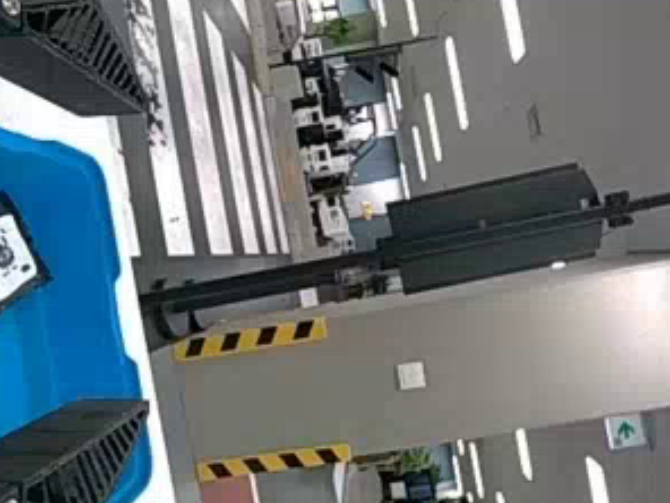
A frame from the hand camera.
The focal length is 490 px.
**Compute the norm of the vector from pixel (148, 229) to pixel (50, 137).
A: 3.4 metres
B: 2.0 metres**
B

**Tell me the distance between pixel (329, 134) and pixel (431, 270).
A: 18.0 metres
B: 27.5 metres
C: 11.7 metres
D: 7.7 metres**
D

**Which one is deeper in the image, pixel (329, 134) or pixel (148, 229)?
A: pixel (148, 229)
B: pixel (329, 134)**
B

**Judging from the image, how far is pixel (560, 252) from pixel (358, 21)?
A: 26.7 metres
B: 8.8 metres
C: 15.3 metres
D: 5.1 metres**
B

